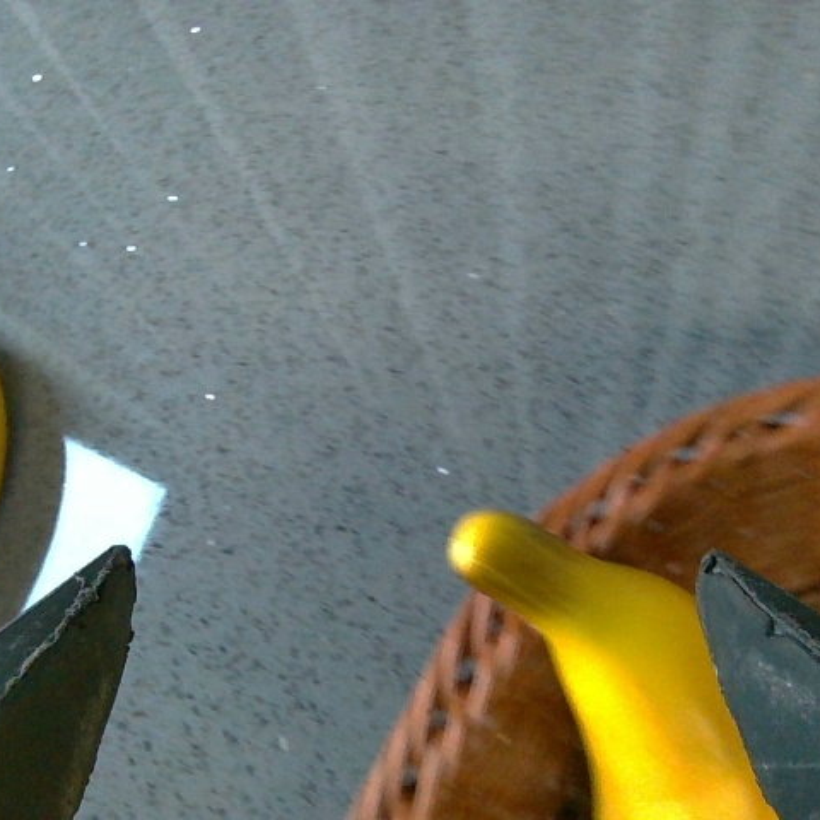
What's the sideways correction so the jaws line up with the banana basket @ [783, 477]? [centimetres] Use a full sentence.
Laterally, the banana basket @ [783, 477] lies away from the gripper tips by 9.1 centimeters to the right.
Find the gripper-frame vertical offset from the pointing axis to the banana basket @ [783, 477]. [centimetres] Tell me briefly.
Shift 2.1 centimeters down.
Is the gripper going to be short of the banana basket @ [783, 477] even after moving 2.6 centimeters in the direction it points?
yes
